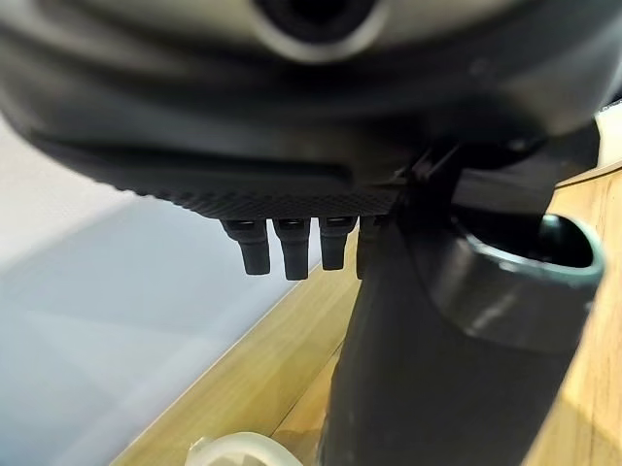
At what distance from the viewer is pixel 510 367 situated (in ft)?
0.184

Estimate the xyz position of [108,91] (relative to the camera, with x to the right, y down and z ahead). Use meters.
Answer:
(-0.034, -0.024, 0.046)

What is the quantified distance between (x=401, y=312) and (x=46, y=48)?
7.3cm

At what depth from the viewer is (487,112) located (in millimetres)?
50

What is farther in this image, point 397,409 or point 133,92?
point 397,409

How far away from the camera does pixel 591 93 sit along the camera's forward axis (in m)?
0.050

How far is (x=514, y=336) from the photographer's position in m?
0.054

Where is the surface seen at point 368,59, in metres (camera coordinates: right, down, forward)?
(0.006, -0.027, 0.043)

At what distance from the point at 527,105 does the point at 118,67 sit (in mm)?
65

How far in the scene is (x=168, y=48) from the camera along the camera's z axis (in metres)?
0.042

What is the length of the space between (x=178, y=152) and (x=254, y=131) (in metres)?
0.016

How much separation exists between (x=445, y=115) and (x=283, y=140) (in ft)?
0.091

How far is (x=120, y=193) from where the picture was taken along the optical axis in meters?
0.300

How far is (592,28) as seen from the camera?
0.137 feet

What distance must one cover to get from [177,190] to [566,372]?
8.8cm

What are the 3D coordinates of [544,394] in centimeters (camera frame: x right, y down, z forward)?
(4.4, 3.0, 5.9)

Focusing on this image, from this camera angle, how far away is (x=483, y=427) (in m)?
0.063

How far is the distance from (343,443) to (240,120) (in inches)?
3.43

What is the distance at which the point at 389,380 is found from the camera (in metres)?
0.067

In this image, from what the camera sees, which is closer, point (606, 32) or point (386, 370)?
point (606, 32)
